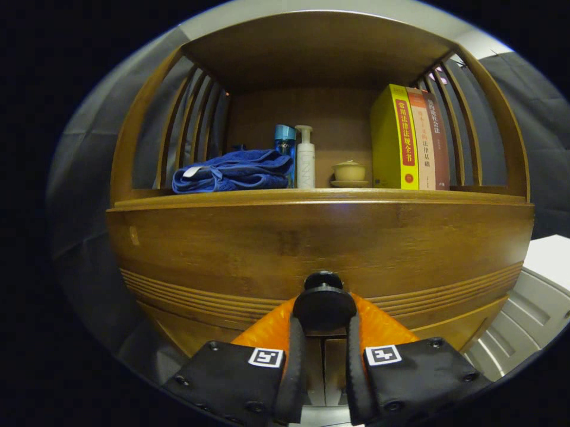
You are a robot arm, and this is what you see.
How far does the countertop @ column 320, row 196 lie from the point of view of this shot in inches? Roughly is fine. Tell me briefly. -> It's about 5 inches away.
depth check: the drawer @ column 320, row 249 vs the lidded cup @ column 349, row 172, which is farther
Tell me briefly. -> Probably the lidded cup.
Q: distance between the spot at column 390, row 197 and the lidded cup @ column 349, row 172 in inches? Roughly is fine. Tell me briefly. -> The distance is about 12 inches.
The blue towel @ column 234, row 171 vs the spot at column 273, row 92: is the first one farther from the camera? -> No
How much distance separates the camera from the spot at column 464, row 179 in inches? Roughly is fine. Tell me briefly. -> Approximately 10 inches.
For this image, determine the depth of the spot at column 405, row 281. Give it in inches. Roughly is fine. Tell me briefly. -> 5 inches, roughly.
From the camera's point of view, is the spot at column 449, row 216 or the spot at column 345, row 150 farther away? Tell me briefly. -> The spot at column 345, row 150 is further.
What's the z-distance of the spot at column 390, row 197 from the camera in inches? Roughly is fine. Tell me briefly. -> The camera is 5 inches from the spot at column 390, row 197.
